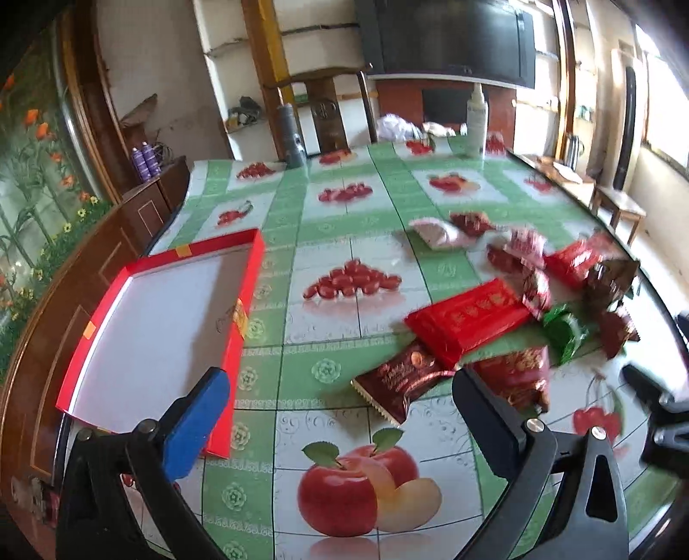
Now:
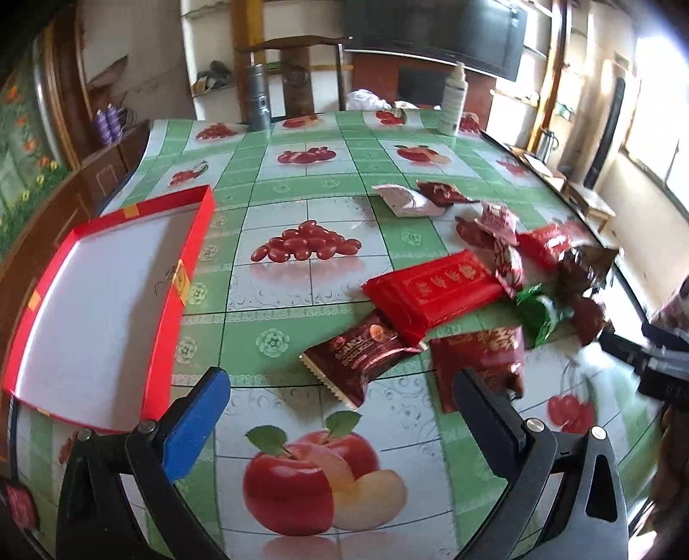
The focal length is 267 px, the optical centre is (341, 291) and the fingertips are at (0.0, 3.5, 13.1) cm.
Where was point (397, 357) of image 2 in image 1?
[435, 380]
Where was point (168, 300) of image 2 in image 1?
[231, 336]
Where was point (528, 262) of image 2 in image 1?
[555, 282]
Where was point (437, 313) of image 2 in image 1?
[470, 340]
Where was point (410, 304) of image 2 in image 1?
[446, 332]
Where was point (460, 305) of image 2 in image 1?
[492, 331]
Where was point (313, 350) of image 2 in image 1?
[362, 376]
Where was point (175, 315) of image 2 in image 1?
[236, 348]
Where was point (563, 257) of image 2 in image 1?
[587, 274]
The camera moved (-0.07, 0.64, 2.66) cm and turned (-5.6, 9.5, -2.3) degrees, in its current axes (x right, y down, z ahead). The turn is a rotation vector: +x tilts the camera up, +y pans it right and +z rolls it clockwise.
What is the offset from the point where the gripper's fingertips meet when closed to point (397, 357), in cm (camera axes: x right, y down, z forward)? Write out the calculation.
In image 1: (435, 380)
Lens distortion: too large to triangulate
Depth by eye ≈ 15.9 cm
Right of the camera ≈ 3.5 cm
Down from the camera ≈ 4.1 cm
Offset = (right, down, depth) - fingertips = (3.5, 4.1, 15.9) - (0.0, 3.5, 13.1) = (3.5, 0.6, 2.8) cm
If I closed now, would that point be between the fingertips? no
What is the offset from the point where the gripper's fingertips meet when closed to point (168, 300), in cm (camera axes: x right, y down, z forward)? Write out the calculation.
In image 1: (231, 336)
Lens distortion: too large to triangulate
Depth by eye ≈ 15.8 cm
Right of the camera ≈ -12.1 cm
Down from the camera ≈ 0.6 cm
Offset = (right, down, depth) - fingertips = (-12.1, 0.6, 15.8) - (0.0, 3.5, 13.1) = (-12.1, -2.9, 2.7) cm
If I closed now, would that point be between the fingertips? no
